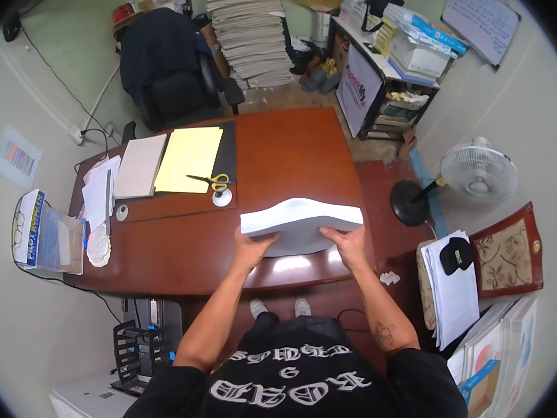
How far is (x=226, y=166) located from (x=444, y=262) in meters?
1.140

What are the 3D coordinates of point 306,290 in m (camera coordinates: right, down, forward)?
(0.207, 0.584, 1.454)

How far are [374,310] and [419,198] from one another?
1.416 m

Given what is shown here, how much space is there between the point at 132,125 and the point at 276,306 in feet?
4.630

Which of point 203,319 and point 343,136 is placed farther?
point 343,136

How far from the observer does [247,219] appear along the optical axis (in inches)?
14.09

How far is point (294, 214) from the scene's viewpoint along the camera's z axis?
360mm

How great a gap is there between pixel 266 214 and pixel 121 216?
67.0 centimetres

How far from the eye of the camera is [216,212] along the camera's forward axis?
67.7cm

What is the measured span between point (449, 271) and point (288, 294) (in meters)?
1.064

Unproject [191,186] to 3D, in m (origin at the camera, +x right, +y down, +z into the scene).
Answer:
(-0.300, -0.078, 0.696)

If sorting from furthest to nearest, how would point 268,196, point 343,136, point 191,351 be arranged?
point 343,136
point 268,196
point 191,351

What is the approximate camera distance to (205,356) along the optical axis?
309mm

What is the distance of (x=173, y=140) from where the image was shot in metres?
0.777

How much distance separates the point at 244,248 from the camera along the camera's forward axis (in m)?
0.414

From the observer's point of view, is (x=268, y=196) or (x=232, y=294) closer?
(x=232, y=294)

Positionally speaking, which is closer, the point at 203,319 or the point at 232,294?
the point at 203,319

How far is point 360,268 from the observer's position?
0.396 m

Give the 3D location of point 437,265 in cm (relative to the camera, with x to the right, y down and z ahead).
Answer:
(80.3, 27.8, 82.8)

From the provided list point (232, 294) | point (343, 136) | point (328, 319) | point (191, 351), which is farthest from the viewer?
point (343, 136)

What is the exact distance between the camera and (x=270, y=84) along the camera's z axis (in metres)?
1.856

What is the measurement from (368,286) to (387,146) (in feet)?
5.150

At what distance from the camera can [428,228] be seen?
1.349 metres
